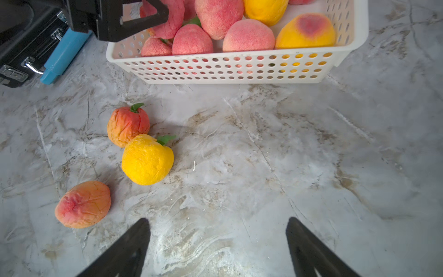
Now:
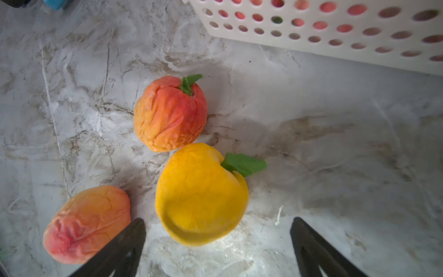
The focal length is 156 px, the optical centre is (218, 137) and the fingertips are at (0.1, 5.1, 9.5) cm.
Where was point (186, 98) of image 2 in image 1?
[133, 113]
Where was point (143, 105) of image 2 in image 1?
[111, 120]
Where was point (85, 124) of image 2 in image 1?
[73, 152]
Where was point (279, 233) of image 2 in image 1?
[196, 174]
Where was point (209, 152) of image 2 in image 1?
[148, 137]
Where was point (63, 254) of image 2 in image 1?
[69, 212]
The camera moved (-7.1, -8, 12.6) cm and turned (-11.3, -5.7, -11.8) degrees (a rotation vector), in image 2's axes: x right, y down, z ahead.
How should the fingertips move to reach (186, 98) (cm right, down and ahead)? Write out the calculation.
In image 1: (133, 113)
Lens distortion: small
With the camera's turn undone = (133, 113) rotated by (11.3, 5.7, 11.8) degrees = (157, 66)
Shift in y = 66 − 98 = -32 px
Pixels from centre = 66 − 137 = -71 px
Depth = (focal length × move down − pixels from centre × move ahead) / shift = (156 × (-8) − (-71) × 12.6) / (-32) = (-1248 − (-894.6)) / (-32) = -353.4 / (-32) = 11.0 cm
Right of the camera ≈ -2.2 cm
Down from the camera ≈ -2.6 cm
Offset = (right, down, depth) − fingertips = (-2.2, -2.6, 11.0) − (0.1, 5.1, 9.5) = (-2.3, -7.7, 1.5) cm
Between the fingers? no
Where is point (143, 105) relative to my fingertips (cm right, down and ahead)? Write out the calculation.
In image 1: (111, 120)
Lens distortion: small
With the camera's turn undone = (111, 120) rotated by (11.3, 5.7, 11.8) degrees = (136, 70)
Shift in y = 70 − 105 = -35 px
Pixels from centre = 70 − 137 = -67 px
Depth = (focal length × move down − pixels from centre × move ahead) / shift = (156 × (-8) − (-67) × 12.6) / (-35) = (-1248 − (-844.2)) / (-35) = -403.8 / (-35) = 11.5 cm
Right of the camera ≈ -5.6 cm
Down from the camera ≈ -2.2 cm
Offset = (right, down, depth) − fingertips = (-5.6, -2.2, 11.5) − (0.1, 5.1, 9.5) = (-5.7, -7.3, 2.0) cm
Between the fingers? no
